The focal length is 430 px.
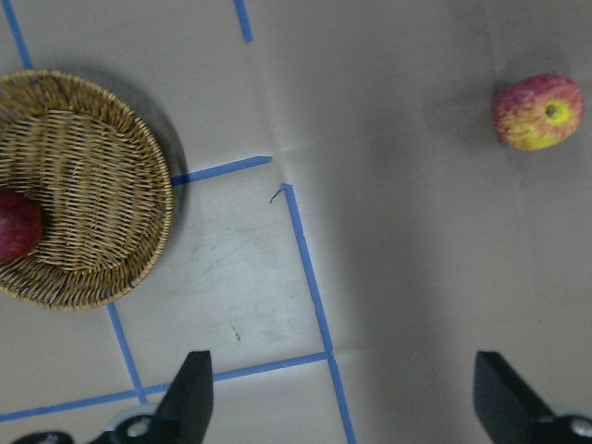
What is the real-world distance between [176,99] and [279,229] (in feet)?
0.573

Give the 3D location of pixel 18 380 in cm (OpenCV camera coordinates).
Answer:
(-35.1, 19.5, 52.7)

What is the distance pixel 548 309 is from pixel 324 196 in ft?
0.919

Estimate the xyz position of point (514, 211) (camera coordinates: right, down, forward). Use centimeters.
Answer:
(22.4, -1.1, 45.9)

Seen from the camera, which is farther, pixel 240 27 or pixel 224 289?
pixel 224 289

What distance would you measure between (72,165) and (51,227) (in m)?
0.076

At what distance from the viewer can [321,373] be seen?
50.1 centimetres

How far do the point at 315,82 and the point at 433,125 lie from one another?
128mm

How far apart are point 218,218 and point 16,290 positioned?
0.232 metres

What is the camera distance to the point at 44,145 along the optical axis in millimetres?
462

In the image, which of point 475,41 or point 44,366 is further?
point 44,366

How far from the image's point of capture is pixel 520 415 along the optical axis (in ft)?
0.350

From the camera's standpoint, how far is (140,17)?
435 millimetres

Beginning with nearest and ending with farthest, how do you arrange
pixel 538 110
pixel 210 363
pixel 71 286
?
pixel 210 363
pixel 538 110
pixel 71 286

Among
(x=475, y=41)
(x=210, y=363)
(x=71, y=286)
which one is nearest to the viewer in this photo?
(x=210, y=363)

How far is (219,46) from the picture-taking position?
43.8 cm

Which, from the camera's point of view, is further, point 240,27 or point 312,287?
point 312,287

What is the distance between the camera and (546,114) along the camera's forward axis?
38.2 centimetres

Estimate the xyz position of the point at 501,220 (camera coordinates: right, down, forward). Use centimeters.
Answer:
(21.1, -0.1, 46.1)

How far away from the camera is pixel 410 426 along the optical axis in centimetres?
50.8

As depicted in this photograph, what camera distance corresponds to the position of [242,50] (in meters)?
0.438

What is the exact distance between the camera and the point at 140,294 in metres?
0.496

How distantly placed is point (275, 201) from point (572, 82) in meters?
0.299
